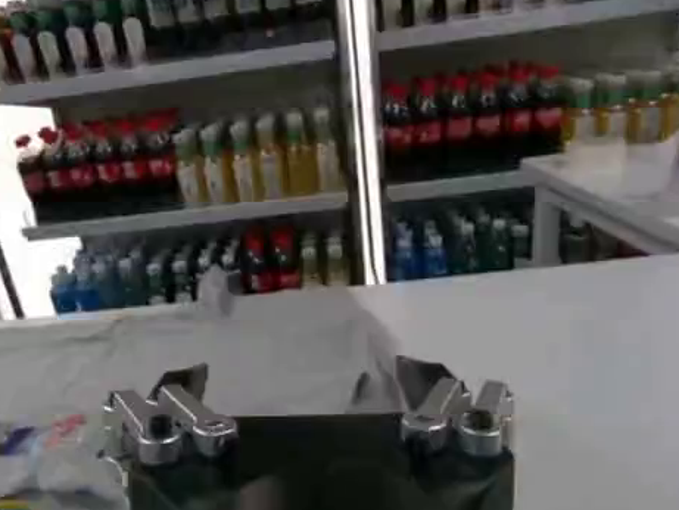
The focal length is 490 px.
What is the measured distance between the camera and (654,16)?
148.2 cm

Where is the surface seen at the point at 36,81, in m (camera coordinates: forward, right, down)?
(1.193, -0.782, -0.447)

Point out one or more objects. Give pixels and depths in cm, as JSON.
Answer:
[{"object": "shirt", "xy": [39, 395], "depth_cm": 37.9}]

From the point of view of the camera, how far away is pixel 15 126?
1.784 m

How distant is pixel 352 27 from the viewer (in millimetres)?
1022

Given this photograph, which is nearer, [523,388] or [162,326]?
[523,388]

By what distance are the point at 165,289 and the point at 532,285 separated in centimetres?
107.5

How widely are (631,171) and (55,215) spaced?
133.3 cm

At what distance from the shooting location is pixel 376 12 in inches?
43.43

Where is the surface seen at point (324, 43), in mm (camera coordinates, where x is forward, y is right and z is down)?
(1170, -38, -499)

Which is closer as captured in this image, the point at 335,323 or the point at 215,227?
the point at 335,323

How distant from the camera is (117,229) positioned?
1.236 m

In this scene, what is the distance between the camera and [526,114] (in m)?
1.219

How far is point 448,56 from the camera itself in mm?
1446

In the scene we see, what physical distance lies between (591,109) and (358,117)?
0.579m

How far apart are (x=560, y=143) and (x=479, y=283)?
0.895 m

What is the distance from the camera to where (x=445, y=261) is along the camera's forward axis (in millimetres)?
1303

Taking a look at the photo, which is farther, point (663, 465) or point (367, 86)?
point (367, 86)
